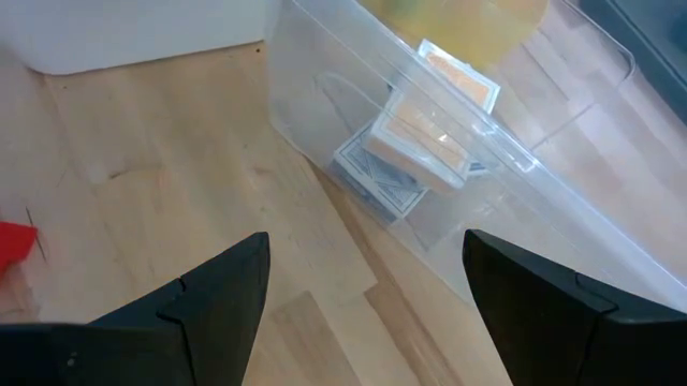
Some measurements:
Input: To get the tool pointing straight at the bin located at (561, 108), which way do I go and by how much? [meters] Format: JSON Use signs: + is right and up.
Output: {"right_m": 0.207, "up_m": 0.011}
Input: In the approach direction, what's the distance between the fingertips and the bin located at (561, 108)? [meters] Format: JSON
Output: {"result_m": 0.257}
